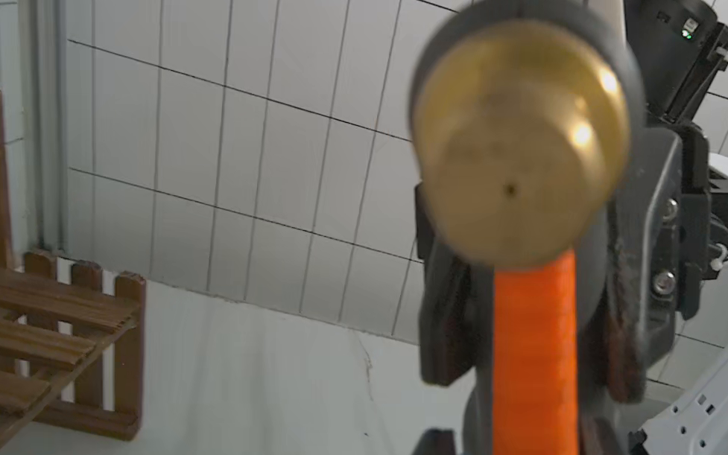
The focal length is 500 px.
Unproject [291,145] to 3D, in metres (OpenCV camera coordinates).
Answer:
(-0.083, -0.100, 0.676)

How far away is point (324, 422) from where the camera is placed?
1.957 ft

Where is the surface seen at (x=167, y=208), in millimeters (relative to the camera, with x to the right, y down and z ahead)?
(-241, -29, 744)

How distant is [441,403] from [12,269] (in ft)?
1.407

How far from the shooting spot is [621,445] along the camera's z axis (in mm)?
81

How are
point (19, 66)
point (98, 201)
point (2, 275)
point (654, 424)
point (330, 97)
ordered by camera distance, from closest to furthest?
point (654, 424), point (2, 275), point (330, 97), point (19, 66), point (98, 201)

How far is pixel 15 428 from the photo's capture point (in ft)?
1.331

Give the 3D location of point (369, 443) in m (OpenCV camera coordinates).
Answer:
(0.015, 0.213, 0.581)

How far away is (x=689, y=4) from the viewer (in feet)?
0.585

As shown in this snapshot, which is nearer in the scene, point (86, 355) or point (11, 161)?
point (86, 355)

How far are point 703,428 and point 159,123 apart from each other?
2.217 ft

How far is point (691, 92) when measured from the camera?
0.192 meters

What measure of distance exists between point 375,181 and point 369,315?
0.197m

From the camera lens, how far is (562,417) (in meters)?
0.077

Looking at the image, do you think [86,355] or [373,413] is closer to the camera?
[86,355]

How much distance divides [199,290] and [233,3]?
14.69 inches

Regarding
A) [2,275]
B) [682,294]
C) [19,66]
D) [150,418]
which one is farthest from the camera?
[19,66]

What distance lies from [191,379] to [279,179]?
0.232 metres

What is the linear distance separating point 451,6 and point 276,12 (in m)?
0.205

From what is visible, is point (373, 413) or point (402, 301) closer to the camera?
point (373, 413)

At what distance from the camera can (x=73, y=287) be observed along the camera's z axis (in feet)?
1.615

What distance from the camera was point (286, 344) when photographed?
68.2 cm

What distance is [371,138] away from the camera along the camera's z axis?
0.653 metres
